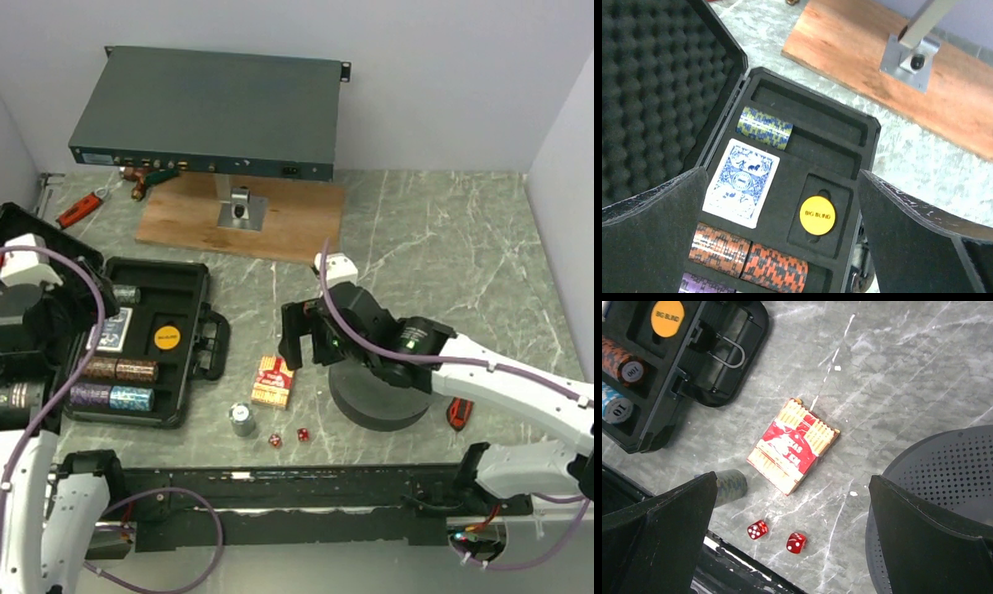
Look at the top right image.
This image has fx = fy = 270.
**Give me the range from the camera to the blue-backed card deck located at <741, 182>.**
Approximately 32.2 cm.

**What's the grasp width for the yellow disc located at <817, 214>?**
My estimate is 4.9 cm.

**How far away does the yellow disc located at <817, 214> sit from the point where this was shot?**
It's roughly 35.1 cm from the lens.

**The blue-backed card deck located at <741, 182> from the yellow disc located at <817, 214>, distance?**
Roughly 10.7 cm in a straight line.

